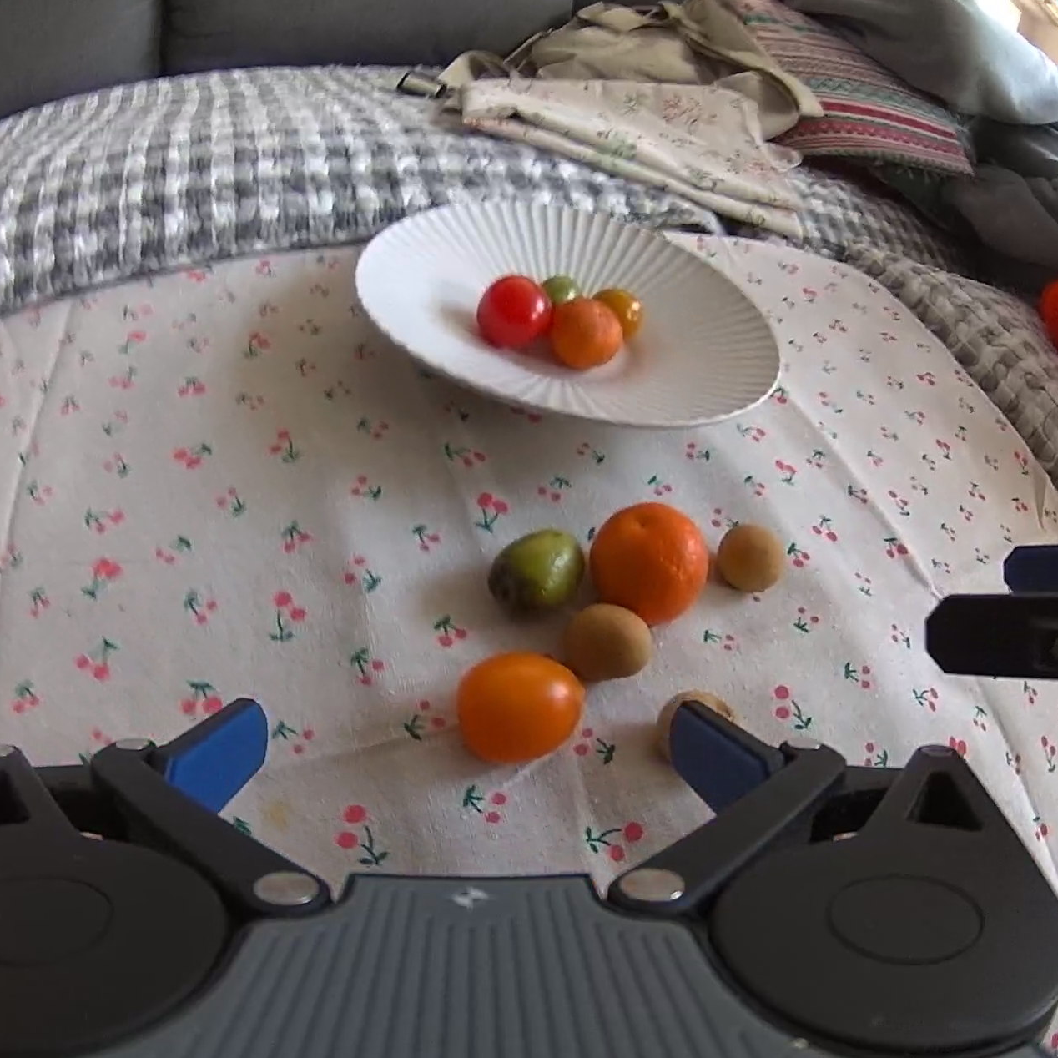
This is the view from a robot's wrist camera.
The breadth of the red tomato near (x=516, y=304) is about 0.04 m.
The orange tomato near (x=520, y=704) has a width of 0.04 m.
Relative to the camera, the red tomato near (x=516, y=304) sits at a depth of 0.28 m.
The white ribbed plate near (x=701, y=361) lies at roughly 0.29 m from the camera.
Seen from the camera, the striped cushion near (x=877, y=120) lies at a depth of 0.45 m.
